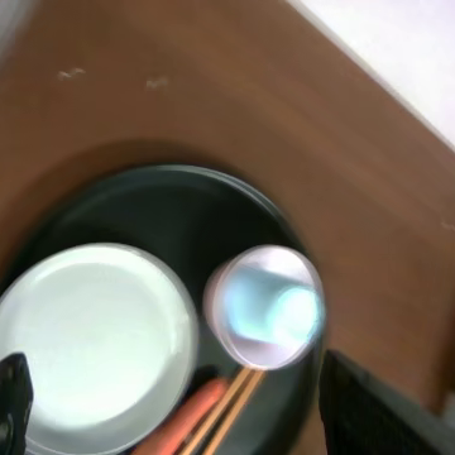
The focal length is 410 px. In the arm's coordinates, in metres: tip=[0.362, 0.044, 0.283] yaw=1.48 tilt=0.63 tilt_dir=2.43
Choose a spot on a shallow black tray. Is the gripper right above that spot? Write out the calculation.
Shallow black tray: at (183, 212)
Spot straight below the gripper: (48, 281)
Gap right in the image ≈ 0.130 m
Gap up in the image ≈ 0.066 m
Image right, in the arm's axes = (cos(yaw), sin(yaw)) = (cos(1.48), sin(1.48)) = (0.091, 0.996)
Image up, in the arm's axes = (-sin(yaw), cos(yaw)) = (-0.996, 0.091)
Move = gap right * image right + gap up * image up = 0.130 * (0.091, 0.996) + 0.066 * (-0.996, 0.091) = (-0.054, 0.135) m
New position = tip + move = (0.362, 0.044) + (-0.054, 0.135) = (0.308, 0.179) m
Distance to move = sqrt((-0.054)^2 + 0.135^2) = 0.145 m
Lined up (within 0.02 m)? 0.145 >= 0.02, so no
